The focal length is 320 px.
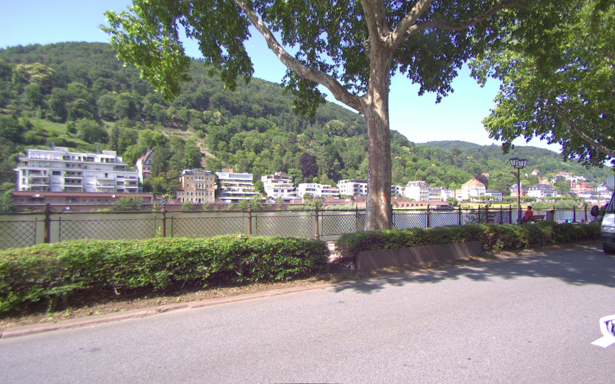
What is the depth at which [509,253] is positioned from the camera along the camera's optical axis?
31.1ft

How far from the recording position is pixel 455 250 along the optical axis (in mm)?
8722

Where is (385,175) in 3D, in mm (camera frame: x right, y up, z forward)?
(2270, 545, 9431)

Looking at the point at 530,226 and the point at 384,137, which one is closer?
the point at 384,137

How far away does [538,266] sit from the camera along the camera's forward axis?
24.6 feet

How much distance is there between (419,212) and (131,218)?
11164 millimetres

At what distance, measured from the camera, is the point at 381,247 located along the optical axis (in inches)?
289

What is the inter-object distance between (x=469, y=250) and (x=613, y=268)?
2980mm

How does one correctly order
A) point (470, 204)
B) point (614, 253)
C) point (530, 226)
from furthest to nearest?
point (470, 204) → point (530, 226) → point (614, 253)

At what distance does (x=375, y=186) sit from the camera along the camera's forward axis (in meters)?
9.42

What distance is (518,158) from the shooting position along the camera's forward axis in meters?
17.8

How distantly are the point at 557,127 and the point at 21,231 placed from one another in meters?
38.5

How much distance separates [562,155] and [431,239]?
35036 millimetres

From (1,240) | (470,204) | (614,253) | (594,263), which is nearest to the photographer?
(1,240)

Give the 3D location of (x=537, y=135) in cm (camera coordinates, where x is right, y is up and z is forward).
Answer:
(2071, 518, 2875)

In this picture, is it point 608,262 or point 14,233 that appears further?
point 608,262

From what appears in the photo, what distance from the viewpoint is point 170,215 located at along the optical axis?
29.1ft

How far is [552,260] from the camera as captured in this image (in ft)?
27.4

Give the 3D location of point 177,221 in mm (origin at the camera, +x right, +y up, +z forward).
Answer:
(-3735, -737, 8926)

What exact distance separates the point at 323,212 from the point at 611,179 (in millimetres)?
9833

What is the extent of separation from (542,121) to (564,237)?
18.4 metres

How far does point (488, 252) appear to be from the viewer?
919cm

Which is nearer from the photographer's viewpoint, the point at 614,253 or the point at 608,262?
the point at 608,262
